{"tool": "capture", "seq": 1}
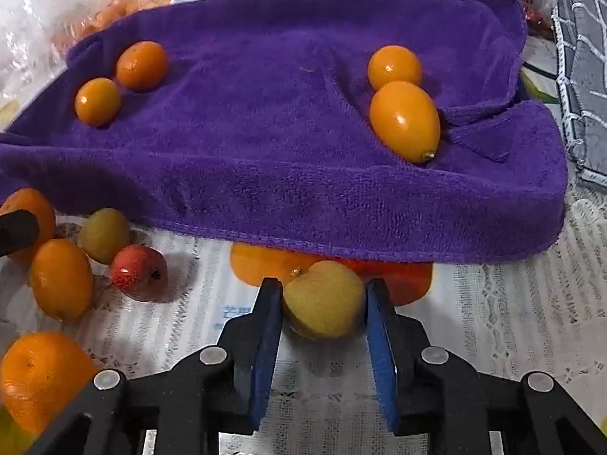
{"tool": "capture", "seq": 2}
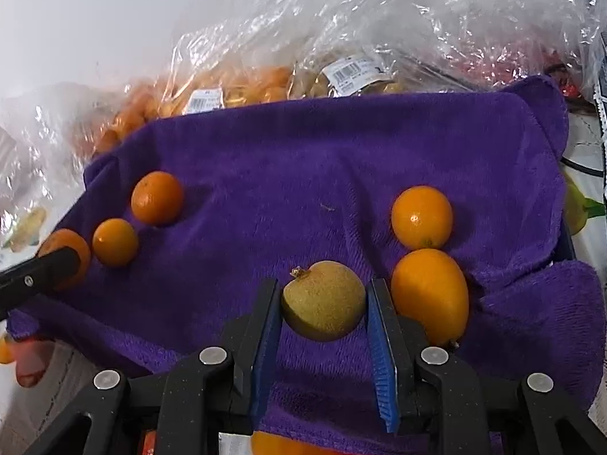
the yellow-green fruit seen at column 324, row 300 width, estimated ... 2.7 cm
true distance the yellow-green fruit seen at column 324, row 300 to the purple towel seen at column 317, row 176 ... 14.3 cm
